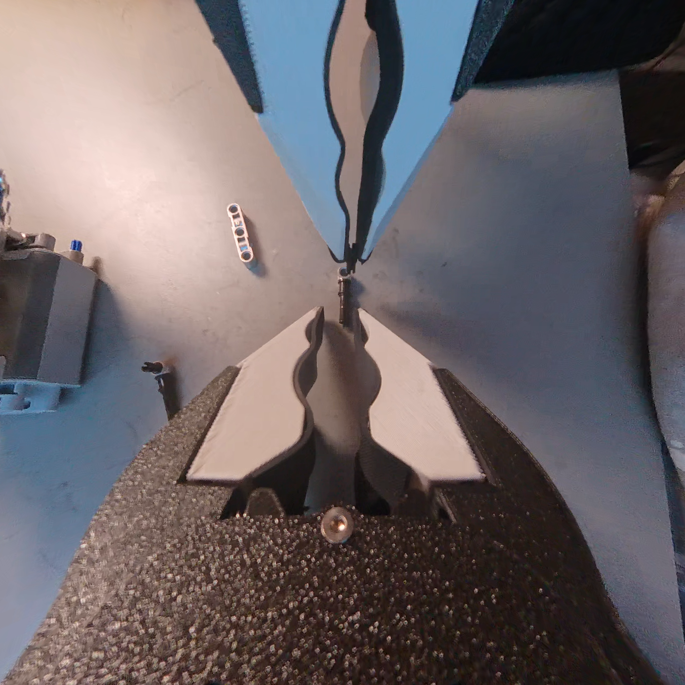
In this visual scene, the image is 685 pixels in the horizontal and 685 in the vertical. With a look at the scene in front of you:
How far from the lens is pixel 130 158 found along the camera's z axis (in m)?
0.189

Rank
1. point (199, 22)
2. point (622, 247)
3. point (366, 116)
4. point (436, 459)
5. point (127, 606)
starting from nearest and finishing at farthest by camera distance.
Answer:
1. point (127, 606)
2. point (436, 459)
3. point (622, 247)
4. point (366, 116)
5. point (199, 22)

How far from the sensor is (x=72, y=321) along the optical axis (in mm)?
148

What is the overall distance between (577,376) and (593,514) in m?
0.063

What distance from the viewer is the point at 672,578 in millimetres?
122

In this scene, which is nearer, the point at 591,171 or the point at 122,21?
the point at 591,171

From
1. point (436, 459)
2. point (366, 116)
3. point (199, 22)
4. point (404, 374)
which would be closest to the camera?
point (436, 459)

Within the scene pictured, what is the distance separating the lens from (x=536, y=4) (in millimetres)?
178

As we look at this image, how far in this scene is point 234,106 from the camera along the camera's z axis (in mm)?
196

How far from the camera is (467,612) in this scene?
0.042m

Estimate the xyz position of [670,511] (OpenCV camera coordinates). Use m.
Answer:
(0.149, 0.077, 0.131)

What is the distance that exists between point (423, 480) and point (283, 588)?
0.034 m

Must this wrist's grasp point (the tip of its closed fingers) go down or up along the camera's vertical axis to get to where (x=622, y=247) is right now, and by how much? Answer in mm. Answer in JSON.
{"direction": "up", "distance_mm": 38}

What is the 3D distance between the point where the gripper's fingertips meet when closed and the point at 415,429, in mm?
88

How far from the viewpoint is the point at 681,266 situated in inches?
4.88

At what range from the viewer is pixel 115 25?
21.9cm

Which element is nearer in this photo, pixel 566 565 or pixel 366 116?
pixel 566 565

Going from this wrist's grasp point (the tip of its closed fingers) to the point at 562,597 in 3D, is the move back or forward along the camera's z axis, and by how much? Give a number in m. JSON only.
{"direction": "back", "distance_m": 0.106}

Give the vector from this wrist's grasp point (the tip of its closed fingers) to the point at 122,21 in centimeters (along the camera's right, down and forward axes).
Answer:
(-16.8, -23.1, 6.7)

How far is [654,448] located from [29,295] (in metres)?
0.301

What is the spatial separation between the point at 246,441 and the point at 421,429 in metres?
0.045

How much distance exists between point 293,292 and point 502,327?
115 millimetres

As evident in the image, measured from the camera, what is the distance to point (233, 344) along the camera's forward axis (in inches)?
6.18

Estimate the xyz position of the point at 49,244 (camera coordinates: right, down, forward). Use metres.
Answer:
(-0.150, -0.050, 0.147)

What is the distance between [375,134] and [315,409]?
4.67 inches

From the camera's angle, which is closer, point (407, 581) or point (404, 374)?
point (407, 581)

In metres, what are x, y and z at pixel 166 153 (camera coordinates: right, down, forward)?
(-0.116, -0.125, 0.189)
